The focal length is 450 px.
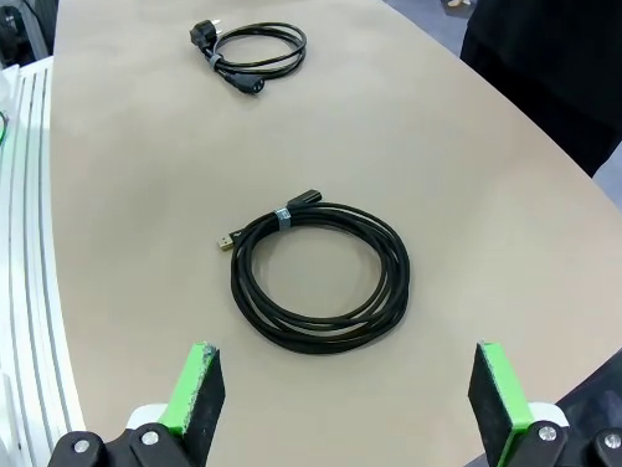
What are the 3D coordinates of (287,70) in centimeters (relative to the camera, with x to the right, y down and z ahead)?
(-3.3, -22.1, 58.4)

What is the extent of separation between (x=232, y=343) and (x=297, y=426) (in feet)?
0.28

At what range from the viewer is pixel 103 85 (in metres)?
0.58

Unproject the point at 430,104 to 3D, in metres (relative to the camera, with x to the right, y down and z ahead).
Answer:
(0.153, -0.167, 0.553)

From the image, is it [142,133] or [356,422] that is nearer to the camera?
[356,422]

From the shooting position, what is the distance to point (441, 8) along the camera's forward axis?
2.84 metres

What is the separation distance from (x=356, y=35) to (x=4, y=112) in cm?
73.5

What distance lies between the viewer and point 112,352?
34.2cm

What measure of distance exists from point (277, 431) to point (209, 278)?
0.15m

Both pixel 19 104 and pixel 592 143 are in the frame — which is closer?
pixel 592 143

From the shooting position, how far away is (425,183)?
18.29 inches

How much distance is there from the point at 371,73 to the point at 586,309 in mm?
410

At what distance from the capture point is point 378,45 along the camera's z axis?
2.132ft

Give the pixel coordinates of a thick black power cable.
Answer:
(204,32)

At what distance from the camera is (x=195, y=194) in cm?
44.9

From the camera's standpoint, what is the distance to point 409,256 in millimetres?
406

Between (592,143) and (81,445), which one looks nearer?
(81,445)

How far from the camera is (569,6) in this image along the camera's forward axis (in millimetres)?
559
